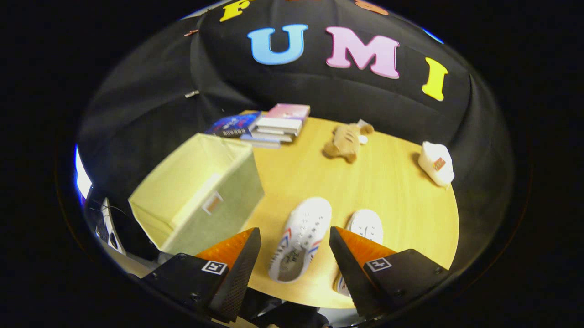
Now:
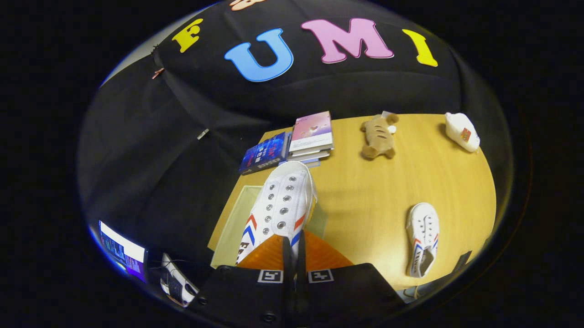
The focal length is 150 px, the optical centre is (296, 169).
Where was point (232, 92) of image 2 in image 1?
[236, 66]
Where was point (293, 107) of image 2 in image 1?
[279, 93]
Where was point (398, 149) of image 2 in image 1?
[360, 157]
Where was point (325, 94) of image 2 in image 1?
[313, 91]
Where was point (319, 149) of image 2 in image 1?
[284, 131]
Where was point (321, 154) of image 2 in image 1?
[284, 137]
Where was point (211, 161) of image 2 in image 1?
[185, 122]
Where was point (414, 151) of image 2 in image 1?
[377, 163]
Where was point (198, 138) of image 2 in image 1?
[185, 96]
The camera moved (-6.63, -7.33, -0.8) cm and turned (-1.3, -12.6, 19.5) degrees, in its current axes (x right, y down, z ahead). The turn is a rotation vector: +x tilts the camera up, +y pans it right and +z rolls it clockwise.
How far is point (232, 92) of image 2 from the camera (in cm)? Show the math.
Match in image 1: (236, 66)
Lens distortion: too large to triangulate
Depth ≈ 72.4 cm
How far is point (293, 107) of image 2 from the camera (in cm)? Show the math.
Match in image 1: (279, 93)
Lens distortion: too large to triangulate
Depth ≈ 76.4 cm
